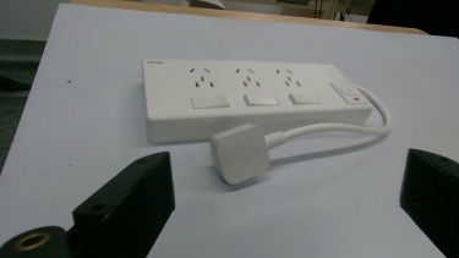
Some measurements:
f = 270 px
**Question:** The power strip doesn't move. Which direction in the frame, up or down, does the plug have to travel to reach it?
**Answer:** up

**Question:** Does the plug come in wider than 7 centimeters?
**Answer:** no

